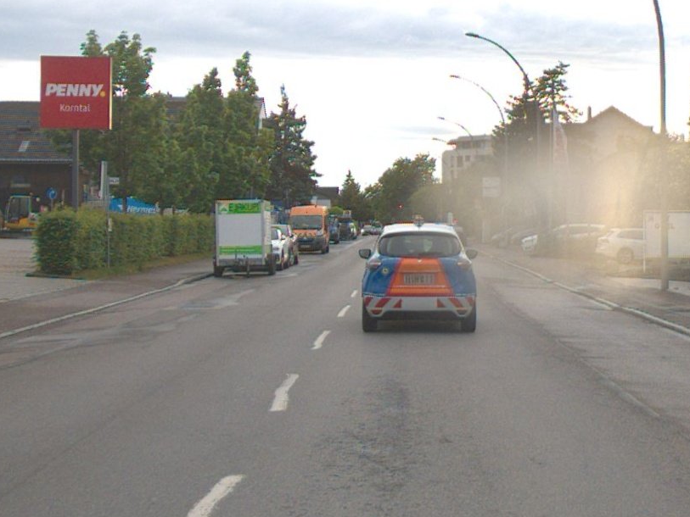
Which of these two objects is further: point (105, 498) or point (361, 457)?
point (361, 457)

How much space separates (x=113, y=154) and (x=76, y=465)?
40.1 metres

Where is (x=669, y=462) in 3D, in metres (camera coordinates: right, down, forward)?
(2.12, 1.27, 8.85)

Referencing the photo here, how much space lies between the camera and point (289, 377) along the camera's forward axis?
14.4m

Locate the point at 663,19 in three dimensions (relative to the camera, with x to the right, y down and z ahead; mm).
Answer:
(7683, -5516, 32555)

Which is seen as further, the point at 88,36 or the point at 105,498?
the point at 88,36

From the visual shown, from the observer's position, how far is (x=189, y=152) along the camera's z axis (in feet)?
180

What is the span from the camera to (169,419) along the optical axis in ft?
37.7

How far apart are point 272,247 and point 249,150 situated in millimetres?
31164

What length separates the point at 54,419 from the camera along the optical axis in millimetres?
12019

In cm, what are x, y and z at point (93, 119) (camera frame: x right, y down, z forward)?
(-728, -387, 4049)

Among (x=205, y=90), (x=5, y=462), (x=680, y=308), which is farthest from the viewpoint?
(x=205, y=90)

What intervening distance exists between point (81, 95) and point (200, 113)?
2718 cm

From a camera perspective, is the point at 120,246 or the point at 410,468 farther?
the point at 120,246

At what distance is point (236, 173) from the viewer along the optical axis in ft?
221

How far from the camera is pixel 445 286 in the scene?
63.8ft

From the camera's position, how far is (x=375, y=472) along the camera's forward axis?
28.3ft

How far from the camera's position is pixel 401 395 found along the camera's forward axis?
41.1ft

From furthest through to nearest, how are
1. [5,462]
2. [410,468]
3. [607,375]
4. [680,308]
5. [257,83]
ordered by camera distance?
[257,83]
[680,308]
[607,375]
[5,462]
[410,468]

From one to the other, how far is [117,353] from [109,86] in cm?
2305

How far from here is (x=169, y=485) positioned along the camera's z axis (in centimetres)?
853

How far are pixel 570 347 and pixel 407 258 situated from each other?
127 inches

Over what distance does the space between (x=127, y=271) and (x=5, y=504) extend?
114ft
